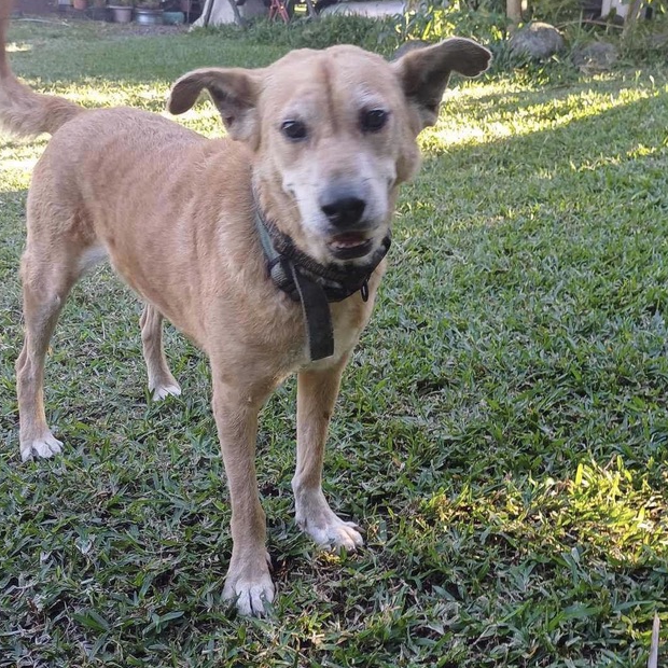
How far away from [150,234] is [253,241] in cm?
59

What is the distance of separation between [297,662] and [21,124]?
8.26 ft

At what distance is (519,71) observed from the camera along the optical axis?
348 inches

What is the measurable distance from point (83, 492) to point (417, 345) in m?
1.60

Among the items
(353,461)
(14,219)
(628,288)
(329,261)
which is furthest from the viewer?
(14,219)

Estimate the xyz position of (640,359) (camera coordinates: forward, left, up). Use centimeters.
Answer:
(324, -136, -11)

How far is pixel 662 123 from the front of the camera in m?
6.10

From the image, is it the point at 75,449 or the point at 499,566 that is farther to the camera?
the point at 75,449

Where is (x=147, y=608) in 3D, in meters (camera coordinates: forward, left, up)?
(2.40, 0.57, -0.84)

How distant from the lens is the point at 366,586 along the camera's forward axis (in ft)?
7.88

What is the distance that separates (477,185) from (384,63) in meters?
3.39

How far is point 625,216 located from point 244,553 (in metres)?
3.41

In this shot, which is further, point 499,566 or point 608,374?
point 608,374

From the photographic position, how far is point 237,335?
7.42 feet

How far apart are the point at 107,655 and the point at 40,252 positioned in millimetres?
1588

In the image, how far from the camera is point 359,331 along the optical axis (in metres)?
2.38

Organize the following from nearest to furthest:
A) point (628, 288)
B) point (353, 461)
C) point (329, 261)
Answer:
1. point (329, 261)
2. point (353, 461)
3. point (628, 288)

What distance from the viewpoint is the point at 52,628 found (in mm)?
2364

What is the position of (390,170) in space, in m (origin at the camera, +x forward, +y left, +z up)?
(2.11, -0.16, 0.47)

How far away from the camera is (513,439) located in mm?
2940

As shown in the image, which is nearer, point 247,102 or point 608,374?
point 247,102

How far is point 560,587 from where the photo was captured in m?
2.29

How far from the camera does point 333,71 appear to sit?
214 centimetres
